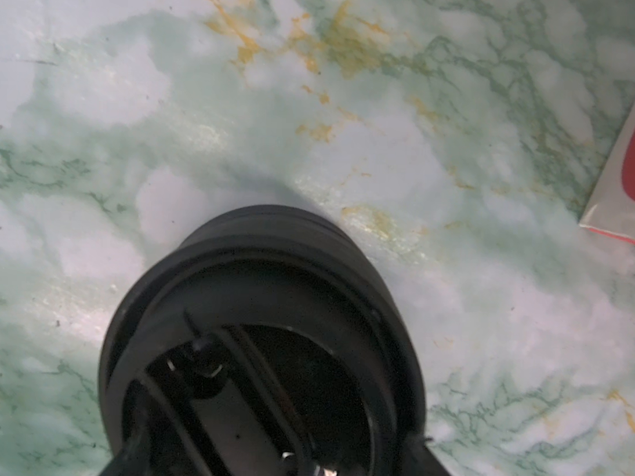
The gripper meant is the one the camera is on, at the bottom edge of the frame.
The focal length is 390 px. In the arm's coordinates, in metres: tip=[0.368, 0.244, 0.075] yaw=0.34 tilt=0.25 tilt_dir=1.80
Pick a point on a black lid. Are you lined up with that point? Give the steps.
Black lid: pixel (307, 377)
Where the gripper would land: (266, 453)
Offset right in the image ≈ 0.009 m
Offset up in the image ≈ 0.019 m
Image right, in the arm's axes = (cos(yaw), sin(yaw)) = (cos(0.34), sin(0.34)) = (0.943, 0.333)
Image up, in the arm's axes = (-sin(yaw), cos(yaw)) = (-0.333, 0.943)
Move = offset right × image right + offset up × image up = 0.009 × (0.943, 0.333) + 0.019 × (-0.333, 0.943) = (0.002, 0.021) m
New position = tip + move = (0.368, 0.244) + (0.002, 0.021) = (0.370, 0.265) m
Distance to move = √(0.002² + 0.021²) = 0.021 m
Lined up (within 0.02 m)? 0.021 ≥ 0.02, so no
